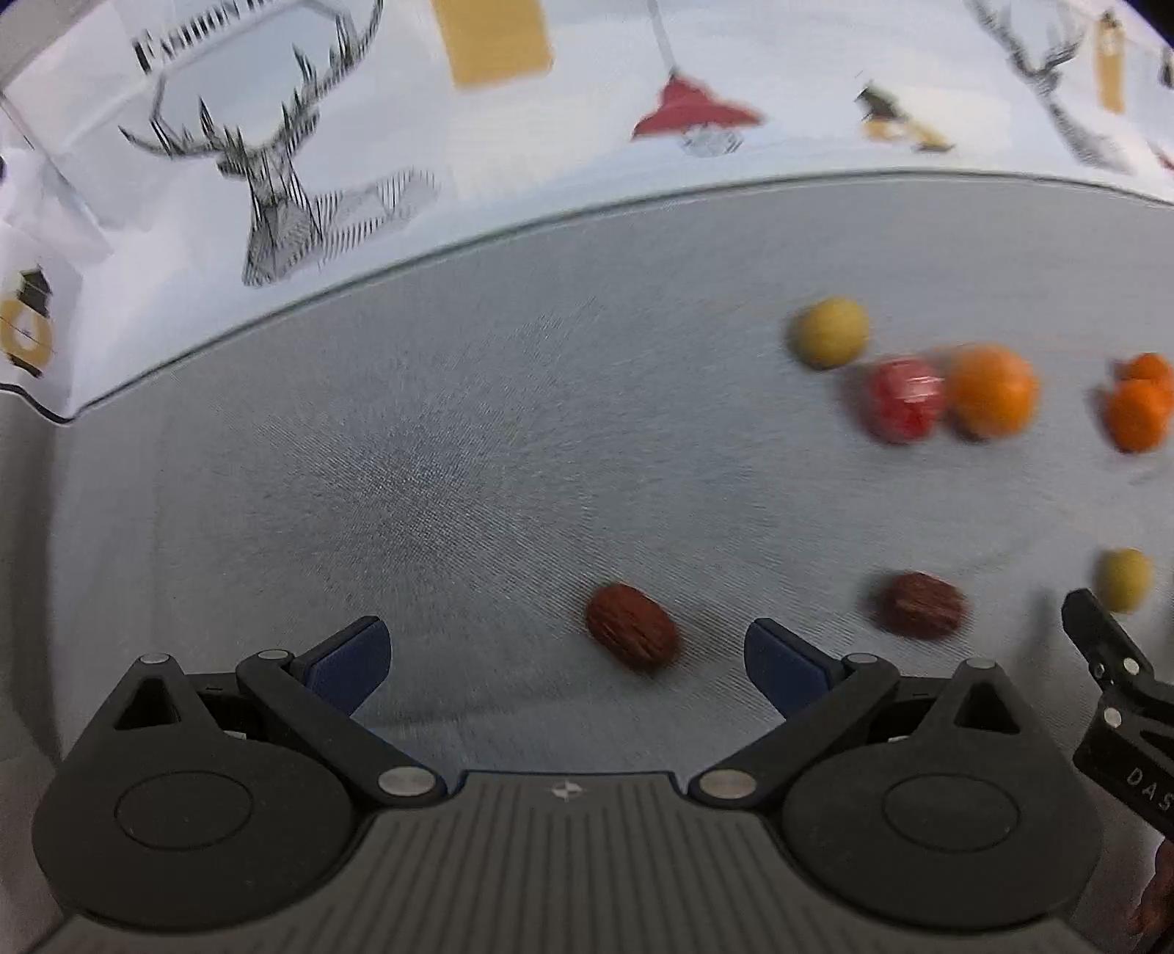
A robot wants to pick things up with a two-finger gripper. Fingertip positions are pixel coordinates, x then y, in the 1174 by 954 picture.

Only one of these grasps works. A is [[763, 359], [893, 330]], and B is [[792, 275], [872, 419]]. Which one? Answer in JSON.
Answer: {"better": "A", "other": "blocked"}

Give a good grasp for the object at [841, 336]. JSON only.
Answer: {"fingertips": [[748, 352], [904, 334]]}

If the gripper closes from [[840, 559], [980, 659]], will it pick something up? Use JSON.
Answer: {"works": true}

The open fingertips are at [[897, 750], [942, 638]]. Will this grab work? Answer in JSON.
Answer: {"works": false, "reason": "finger_hits_object"}

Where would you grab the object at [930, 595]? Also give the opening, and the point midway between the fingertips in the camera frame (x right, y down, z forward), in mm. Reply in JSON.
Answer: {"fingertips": [[894, 665], [933, 558]], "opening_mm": 40, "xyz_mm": [115, 40, 154]}

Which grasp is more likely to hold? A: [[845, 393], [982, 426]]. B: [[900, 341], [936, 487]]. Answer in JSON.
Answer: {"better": "B", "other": "blocked"}

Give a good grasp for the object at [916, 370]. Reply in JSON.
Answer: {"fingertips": [[898, 478], [902, 349]]}

